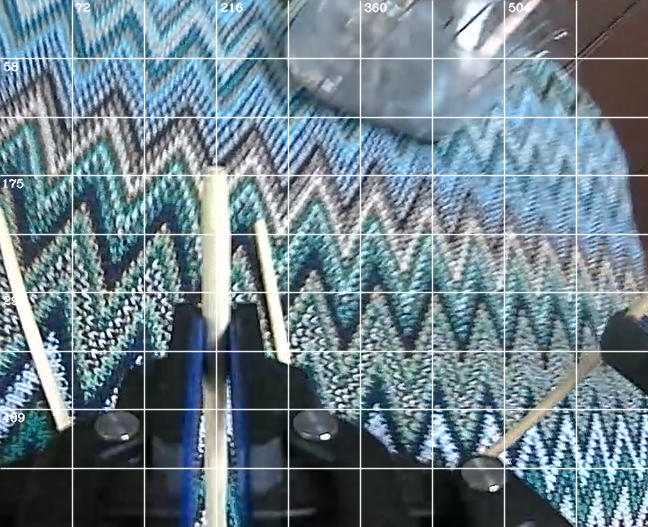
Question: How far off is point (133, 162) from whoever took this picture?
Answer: 267mm

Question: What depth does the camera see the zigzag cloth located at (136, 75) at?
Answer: 285mm

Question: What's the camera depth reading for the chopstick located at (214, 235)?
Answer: 127mm

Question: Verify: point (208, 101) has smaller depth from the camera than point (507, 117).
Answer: yes

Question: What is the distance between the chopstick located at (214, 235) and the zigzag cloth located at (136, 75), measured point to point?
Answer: 203mm

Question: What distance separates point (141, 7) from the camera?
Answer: 304mm

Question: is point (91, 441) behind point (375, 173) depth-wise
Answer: no

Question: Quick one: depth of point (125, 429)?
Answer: 81mm

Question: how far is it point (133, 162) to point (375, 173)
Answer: 154mm

